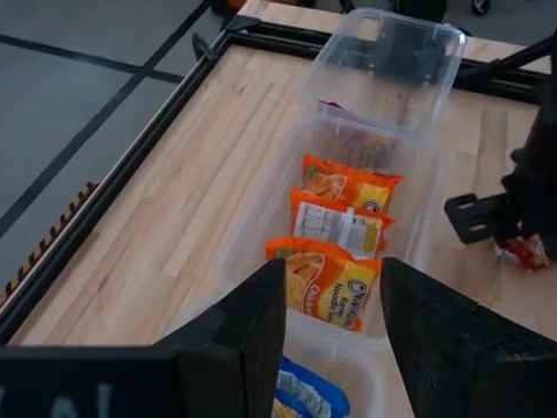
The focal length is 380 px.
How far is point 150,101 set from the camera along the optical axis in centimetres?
208.9

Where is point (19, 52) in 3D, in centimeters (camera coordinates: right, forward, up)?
(-159.3, 241.1, 96.1)

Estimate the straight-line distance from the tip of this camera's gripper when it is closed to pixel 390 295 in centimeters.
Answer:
1.8

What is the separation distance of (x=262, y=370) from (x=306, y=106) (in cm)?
45.3

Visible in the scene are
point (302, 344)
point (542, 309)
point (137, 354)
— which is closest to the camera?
point (137, 354)

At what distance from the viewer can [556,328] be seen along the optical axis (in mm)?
443

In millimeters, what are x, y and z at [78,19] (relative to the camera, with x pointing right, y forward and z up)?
(-1336, 2597, 1270)

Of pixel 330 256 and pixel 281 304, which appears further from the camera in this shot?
pixel 330 256

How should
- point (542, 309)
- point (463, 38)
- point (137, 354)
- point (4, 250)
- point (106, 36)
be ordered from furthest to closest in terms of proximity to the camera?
point (106, 36) → point (4, 250) → point (463, 38) → point (542, 309) → point (137, 354)

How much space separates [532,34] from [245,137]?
2.449 m

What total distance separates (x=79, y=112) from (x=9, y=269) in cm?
91.7

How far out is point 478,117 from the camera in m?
0.659

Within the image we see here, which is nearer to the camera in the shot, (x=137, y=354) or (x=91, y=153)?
(x=137, y=354)

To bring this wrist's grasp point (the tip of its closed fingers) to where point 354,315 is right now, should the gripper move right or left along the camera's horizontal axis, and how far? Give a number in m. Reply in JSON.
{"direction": "right", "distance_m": 0.060}

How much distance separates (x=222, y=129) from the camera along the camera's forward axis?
0.675 metres

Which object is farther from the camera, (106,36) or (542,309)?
(106,36)

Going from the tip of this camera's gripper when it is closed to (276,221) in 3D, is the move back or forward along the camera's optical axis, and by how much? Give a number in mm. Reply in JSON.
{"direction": "forward", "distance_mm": 327}

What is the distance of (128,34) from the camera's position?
2474mm

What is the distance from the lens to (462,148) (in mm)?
620

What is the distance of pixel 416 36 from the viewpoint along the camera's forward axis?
608 millimetres

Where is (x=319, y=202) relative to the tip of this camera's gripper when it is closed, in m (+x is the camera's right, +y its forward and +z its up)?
(0.030, 0.324, 0.027)

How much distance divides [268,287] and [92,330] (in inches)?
18.90

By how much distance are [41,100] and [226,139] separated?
197.7 cm

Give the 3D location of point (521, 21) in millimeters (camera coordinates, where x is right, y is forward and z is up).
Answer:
(1562, 2300, 1207)

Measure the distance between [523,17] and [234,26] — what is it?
7.874 feet

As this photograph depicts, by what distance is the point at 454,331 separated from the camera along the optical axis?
0.063 meters

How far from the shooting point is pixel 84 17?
260.3 cm
